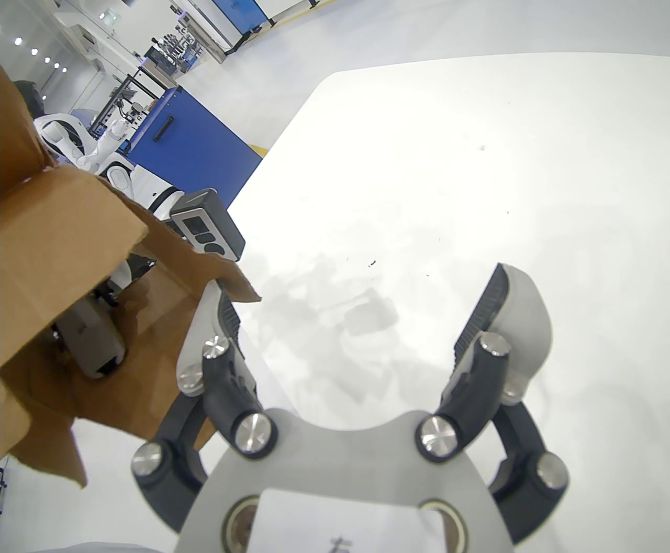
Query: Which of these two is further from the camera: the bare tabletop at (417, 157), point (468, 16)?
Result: Point (468, 16).
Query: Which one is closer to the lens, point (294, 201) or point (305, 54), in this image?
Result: Point (294, 201).
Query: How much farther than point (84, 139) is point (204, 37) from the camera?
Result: 323.3 cm.
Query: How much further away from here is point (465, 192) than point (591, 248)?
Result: 8.8 cm.
